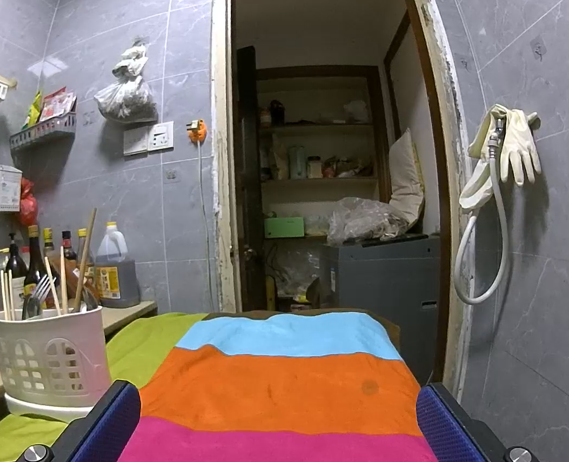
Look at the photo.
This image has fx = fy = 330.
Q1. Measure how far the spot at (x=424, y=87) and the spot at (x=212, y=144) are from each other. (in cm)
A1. Around 112.2 cm, point to point.

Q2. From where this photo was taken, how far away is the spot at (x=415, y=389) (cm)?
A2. Depth: 34.7 cm.

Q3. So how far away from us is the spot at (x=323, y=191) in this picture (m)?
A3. Its depth is about 2.243 m.

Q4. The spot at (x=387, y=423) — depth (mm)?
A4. 274 mm, roughly.

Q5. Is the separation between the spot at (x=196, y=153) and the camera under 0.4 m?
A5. No

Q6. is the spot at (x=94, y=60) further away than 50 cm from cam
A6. Yes

